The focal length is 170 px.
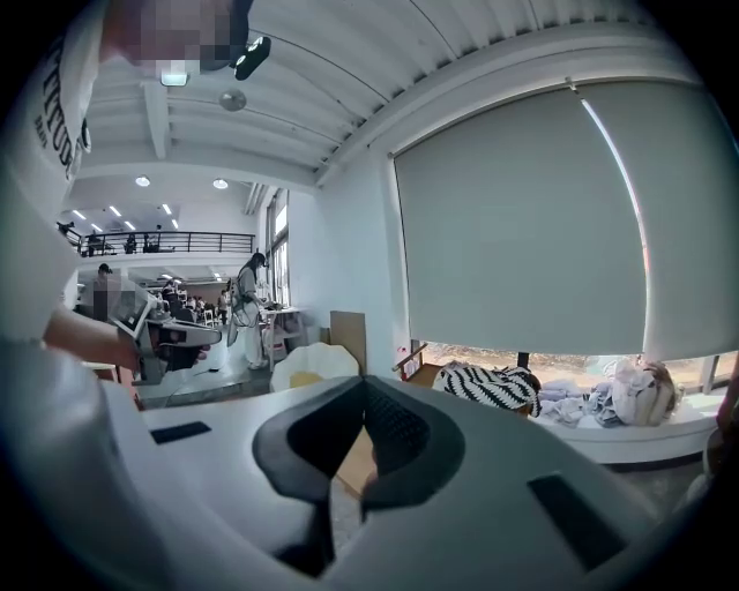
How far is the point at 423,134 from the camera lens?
117.8 cm

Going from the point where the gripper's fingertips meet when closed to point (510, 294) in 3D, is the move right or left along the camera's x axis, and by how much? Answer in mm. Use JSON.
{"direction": "right", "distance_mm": 899}

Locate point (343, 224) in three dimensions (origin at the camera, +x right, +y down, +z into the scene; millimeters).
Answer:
(-276, -728, 1834)

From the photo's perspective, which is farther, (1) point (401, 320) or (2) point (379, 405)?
(1) point (401, 320)

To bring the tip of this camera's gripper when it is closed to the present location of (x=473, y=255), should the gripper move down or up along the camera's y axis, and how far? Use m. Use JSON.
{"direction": "up", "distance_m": 0.292}

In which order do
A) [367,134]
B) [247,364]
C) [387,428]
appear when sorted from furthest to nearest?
[247,364]
[367,134]
[387,428]

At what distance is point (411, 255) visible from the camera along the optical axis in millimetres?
1458

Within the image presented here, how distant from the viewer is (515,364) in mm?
937

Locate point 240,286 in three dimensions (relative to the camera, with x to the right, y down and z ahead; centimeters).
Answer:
(-162.2, -4.6, 191.8)

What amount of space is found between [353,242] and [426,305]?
3.066ft

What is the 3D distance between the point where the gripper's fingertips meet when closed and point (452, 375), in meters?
0.92

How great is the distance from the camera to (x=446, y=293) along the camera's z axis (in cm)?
124.8

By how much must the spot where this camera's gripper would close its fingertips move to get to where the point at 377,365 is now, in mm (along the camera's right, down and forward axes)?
(87, 655, 1456)

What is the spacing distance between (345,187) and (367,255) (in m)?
0.89

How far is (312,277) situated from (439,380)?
210.1cm

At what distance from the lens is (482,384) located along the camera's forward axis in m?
0.65

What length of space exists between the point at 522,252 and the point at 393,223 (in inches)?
39.83

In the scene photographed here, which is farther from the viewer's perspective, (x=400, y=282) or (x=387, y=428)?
(x=400, y=282)

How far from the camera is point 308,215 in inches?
96.74

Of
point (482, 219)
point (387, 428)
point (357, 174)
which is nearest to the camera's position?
point (387, 428)

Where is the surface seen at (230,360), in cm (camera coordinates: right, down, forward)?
(-216.8, 110.4, 219.5)

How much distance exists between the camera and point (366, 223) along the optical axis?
1567 millimetres

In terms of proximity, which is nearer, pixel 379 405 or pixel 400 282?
pixel 379 405

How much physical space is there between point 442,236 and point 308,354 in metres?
1.78

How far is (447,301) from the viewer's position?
4.080 ft

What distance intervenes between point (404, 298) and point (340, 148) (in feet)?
5.93

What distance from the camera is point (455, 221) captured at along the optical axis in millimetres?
1146
